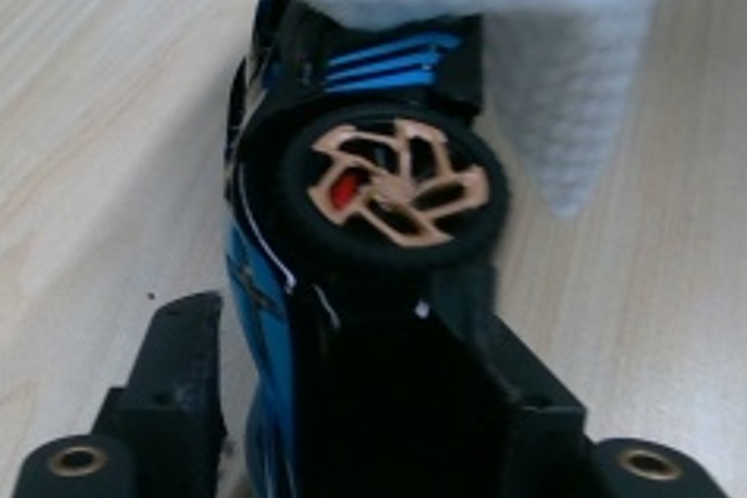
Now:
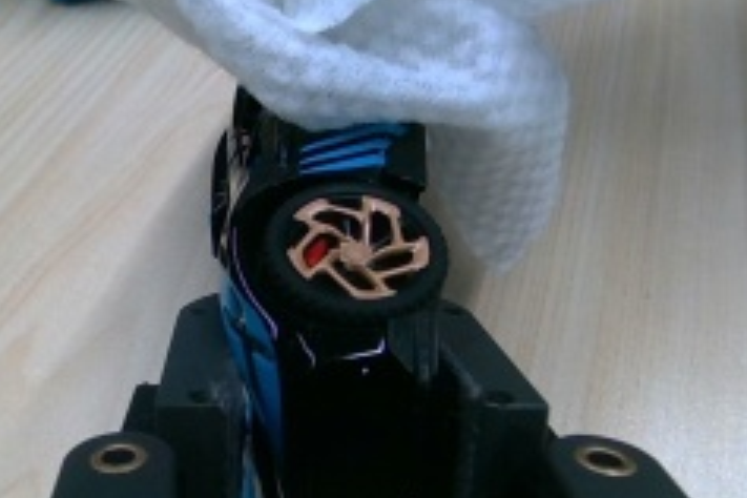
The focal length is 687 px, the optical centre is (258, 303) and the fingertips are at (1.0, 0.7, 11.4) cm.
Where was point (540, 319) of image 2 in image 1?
[576, 242]
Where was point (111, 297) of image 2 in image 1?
[114, 207]
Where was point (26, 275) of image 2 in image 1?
[23, 182]
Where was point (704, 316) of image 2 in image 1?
out of view
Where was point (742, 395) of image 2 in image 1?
out of view
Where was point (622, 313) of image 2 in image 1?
[661, 234]
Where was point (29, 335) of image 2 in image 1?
[27, 243]
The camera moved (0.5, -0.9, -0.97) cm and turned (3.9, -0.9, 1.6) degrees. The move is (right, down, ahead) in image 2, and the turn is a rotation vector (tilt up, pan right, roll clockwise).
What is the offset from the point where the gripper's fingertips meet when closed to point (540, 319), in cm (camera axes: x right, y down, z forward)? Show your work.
In image 1: (576, 242)
Lens distortion: small
Without the rotation = (576, 242) rotated by (-3.9, 0.9, -1.6) degrees = (587, 280)
Disparity in x = 587 - 540 = 47 px
Pixels from centre = 587 - 258 = 329 px
Depth = (focal length * move right - pixels from centre * move ahead) / disparity = (687 * 0.5 - 329 * (-0.97)) / 47 = (343.5 - (-319.13)) / 47 = 662.63 / 47 = 14.1 cm
Right of the camera = (x - centre x) * depth / focal length = (540 - 258) * 14.1 / 687 = 5.8 cm
Down from the camera = (y - centre y) * depth / focal length = (319 - 303) * 14.1 / 687 = 0.3 cm
Offset = (right, down, depth) - fingertips = (5.8, 0.3, 14.1) - (1.0, 0.7, 11.4) = (4.8, -0.4, 2.7) cm
Is that point where the fingertips would close? no
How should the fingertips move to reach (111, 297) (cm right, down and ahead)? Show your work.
In image 1: (114, 207)
Lens distortion: small
Without the rotation = (114, 207) rotated by (-3.9, 0.9, -1.6) degrees = (124, 258)
Disparity in y = 258 - 297 = -39 px
Pixels from centre = 258 - 303 = -45 px
Depth = (focal length * move down - pixels from centre * move ahead) / disparity = (687 * (-0.9) - (-45) * (-0.97)) / (-39) = (-618.3 - 43.65) / (-39) = -661.95 / (-39) = 17.0 cm
Right of the camera = (x - centre x) * depth / focal length = (111 - 258) * 17.0 / 687 = -3.6 cm
Down from the camera = (y - centre y) * depth / focal length = (297 - 303) * 17.0 / 687 = -0.1 cm
Offset = (right, down, depth) - fingertips = (-3.6, -0.1, 17.0) - (1.0, 0.7, 11.4) = (-4.6, -0.8, 5.6) cm
Is that point where the fingertips would close? no
